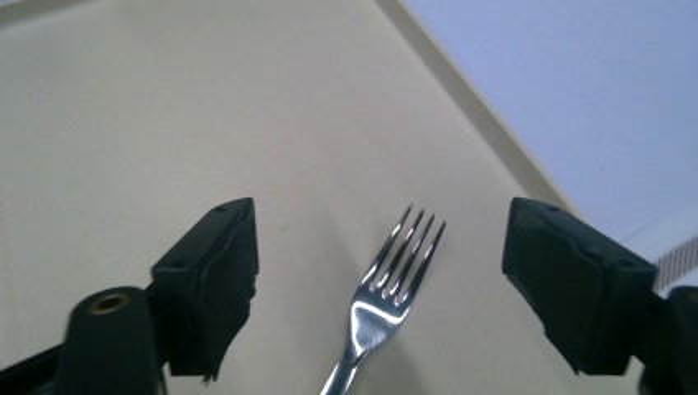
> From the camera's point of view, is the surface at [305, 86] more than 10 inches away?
No.
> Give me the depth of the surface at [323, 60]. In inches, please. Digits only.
8.8
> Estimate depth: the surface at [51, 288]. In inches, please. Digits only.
6.5
